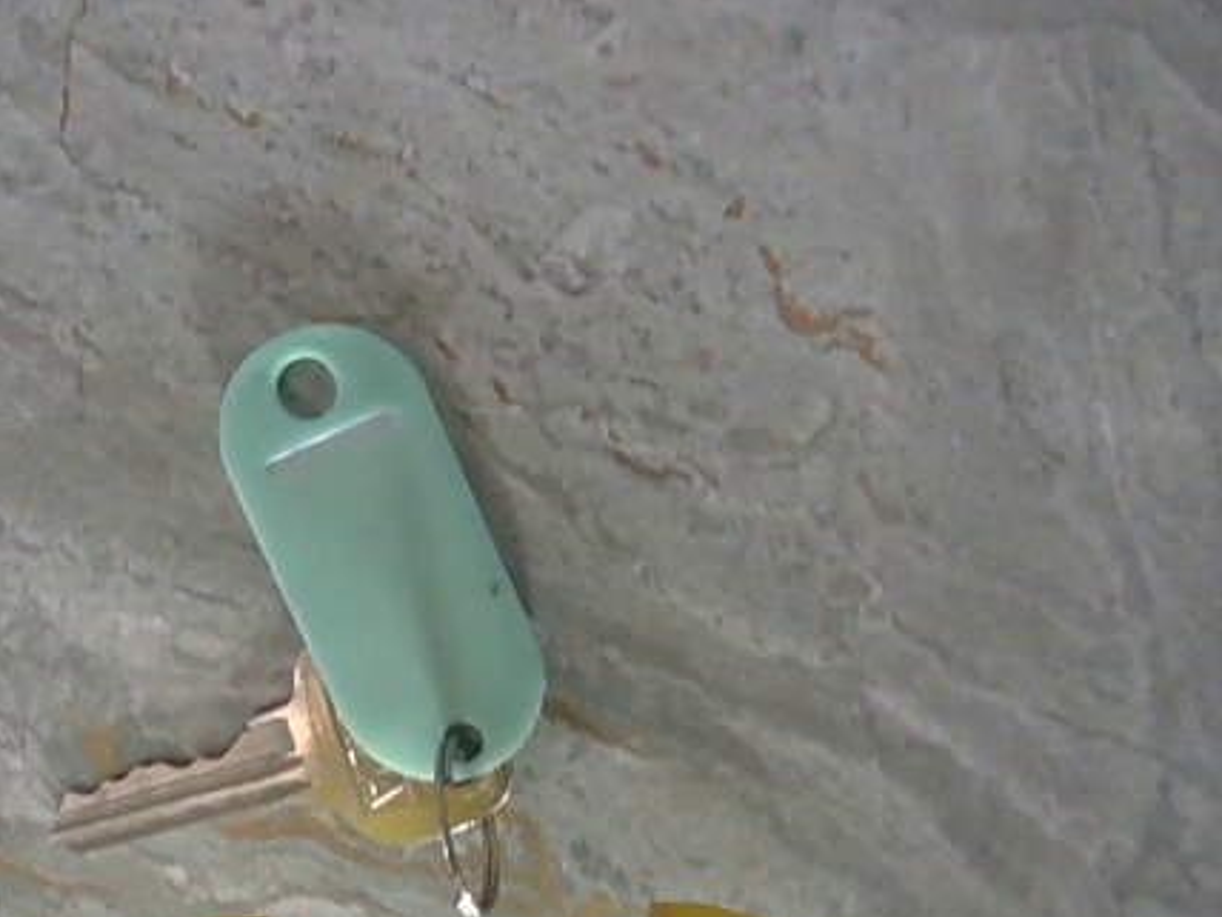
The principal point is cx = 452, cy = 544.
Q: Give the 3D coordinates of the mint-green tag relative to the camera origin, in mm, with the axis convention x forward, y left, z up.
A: [114, 10, 6]
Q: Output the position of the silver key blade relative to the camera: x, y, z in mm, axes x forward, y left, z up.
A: [126, 33, -29]
